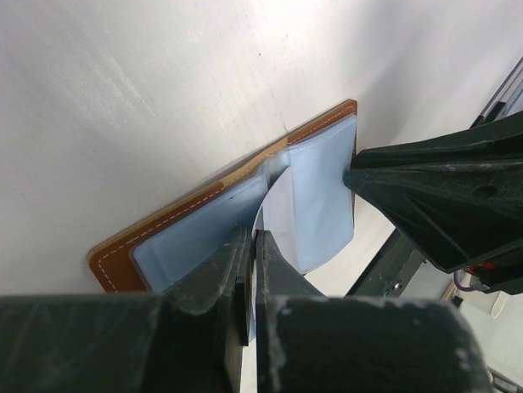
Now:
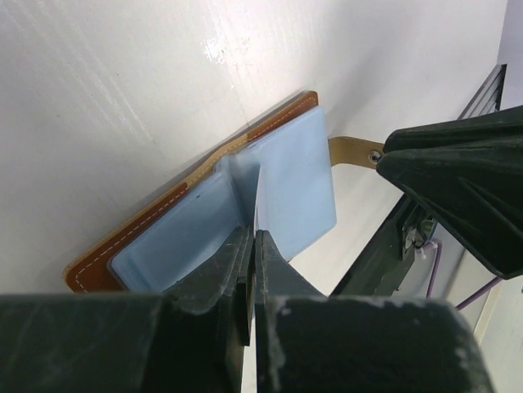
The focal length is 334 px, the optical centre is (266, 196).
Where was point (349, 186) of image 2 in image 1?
hidden
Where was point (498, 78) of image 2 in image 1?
out of view
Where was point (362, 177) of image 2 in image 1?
hidden
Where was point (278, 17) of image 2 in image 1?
[320, 4]
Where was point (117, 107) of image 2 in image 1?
[155, 134]
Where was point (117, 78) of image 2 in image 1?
[153, 104]
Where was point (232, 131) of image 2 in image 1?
[271, 136]
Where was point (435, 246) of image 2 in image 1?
hidden
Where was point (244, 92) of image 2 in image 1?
[283, 93]
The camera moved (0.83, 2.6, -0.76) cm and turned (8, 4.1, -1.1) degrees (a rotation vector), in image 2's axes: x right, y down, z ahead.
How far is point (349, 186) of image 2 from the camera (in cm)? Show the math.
Same point in image 1: hidden, so can't triangulate
Depth ~ 27.0 cm
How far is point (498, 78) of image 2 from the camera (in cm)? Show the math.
Same point in image 1: out of view, so can't triangulate
Depth ~ 55.8 cm
